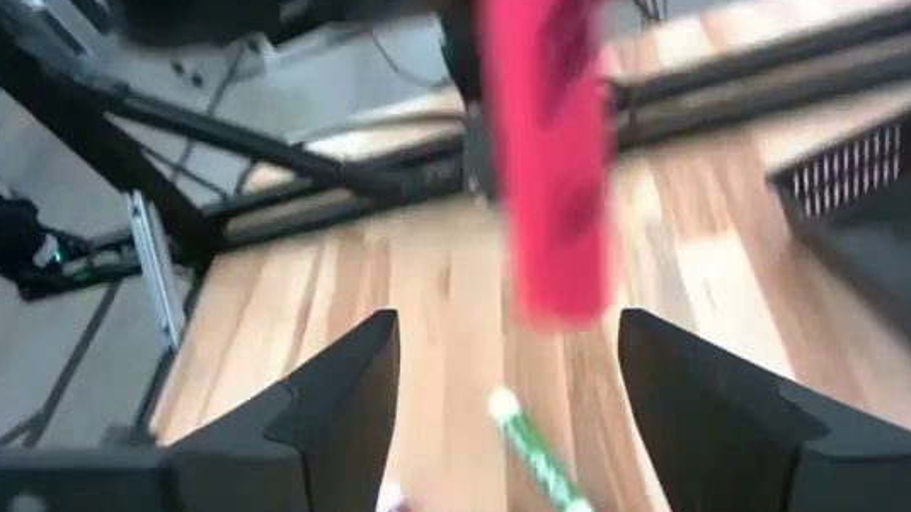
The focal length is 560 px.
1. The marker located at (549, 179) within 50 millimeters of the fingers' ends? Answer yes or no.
yes
